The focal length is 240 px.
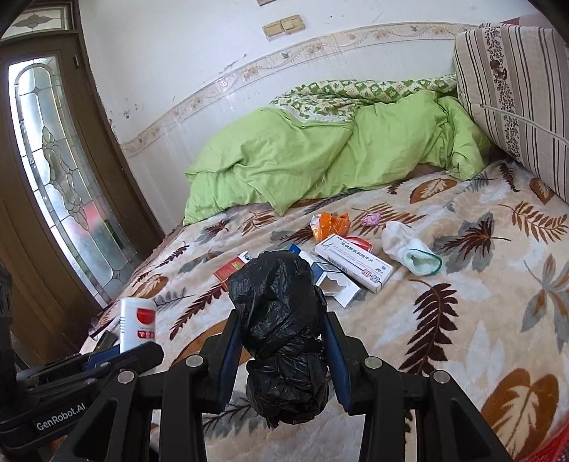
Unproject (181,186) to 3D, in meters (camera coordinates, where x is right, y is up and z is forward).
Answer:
(-0.569, 0.257, 1.211)

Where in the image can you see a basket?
(555,450)

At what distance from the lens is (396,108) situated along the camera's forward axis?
2.003 ft

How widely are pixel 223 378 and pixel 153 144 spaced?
1366mm

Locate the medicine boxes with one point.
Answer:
(353, 264)

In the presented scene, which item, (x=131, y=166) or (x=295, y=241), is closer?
(x=295, y=241)

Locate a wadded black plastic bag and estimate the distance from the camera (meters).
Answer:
[280,327], 0.097 meters

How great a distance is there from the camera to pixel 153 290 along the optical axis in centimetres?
52.7

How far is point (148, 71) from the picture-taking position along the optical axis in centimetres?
90.3

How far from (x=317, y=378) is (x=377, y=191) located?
0.589 meters

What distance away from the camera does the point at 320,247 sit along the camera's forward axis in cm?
34.6

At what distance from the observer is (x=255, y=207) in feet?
2.492

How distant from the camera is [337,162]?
2.198 ft

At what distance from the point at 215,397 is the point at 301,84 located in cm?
102.1

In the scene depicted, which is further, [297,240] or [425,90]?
[425,90]

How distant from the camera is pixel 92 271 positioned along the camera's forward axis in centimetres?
80.6

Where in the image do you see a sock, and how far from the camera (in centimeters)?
(411,248), 29.7 centimeters

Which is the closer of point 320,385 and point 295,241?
point 320,385

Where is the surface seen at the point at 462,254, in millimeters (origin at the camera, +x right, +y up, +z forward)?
(267, -28, 281)

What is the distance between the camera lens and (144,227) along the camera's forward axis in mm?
1144

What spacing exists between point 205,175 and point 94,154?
0.680m
